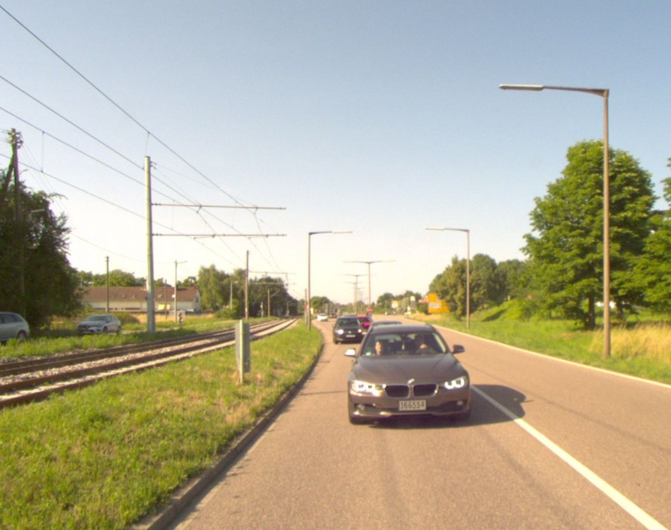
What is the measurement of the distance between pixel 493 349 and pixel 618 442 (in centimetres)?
1851

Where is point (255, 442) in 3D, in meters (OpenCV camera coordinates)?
(-1.07, 2.46, 7.49)

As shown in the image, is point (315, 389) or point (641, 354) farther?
point (641, 354)

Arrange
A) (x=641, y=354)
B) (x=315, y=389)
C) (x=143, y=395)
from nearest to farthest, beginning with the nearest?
(x=143, y=395) < (x=315, y=389) < (x=641, y=354)

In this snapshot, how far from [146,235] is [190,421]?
26092 mm

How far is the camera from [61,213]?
3630cm

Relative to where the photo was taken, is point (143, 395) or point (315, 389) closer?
point (143, 395)

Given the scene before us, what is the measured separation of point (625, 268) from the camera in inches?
1062

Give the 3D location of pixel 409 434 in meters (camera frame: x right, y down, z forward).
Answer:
(1.11, 2.43, 7.55)

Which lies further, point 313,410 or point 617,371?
point 617,371

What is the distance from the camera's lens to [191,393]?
9.38 metres

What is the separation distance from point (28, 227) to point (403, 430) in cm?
3311

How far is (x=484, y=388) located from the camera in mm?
12057

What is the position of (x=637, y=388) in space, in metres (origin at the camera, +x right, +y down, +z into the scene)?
(6.57, 2.67, 10.98)

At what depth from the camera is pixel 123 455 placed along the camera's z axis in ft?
18.5

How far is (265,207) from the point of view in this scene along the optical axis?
3238 centimetres

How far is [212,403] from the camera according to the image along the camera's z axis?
8793 mm

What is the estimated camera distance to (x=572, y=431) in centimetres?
720

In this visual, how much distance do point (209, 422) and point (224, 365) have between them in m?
5.92

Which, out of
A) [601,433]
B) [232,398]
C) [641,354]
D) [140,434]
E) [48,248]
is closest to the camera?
[140,434]

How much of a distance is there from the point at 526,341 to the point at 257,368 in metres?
17.9

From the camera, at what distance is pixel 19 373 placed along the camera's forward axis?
1617cm

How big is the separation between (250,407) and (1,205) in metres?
27.2
